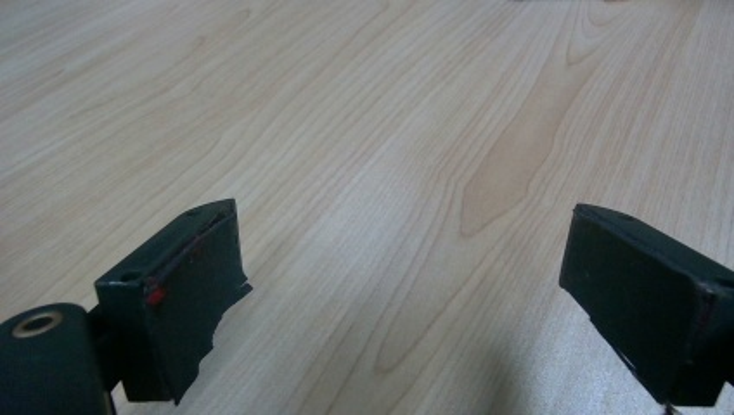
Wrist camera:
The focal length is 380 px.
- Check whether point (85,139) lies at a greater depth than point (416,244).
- yep
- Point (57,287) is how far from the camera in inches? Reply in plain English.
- Point (57,287) has a depth from the camera of 5.7 inches.
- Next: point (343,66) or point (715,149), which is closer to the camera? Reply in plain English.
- Looking at point (343,66) and point (715,149), what sits nearer the lens is point (715,149).
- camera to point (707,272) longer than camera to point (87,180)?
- nope
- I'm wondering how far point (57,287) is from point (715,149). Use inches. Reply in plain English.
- The segment joining point (715,149) and point (57,287) has a length of 10.8 inches.
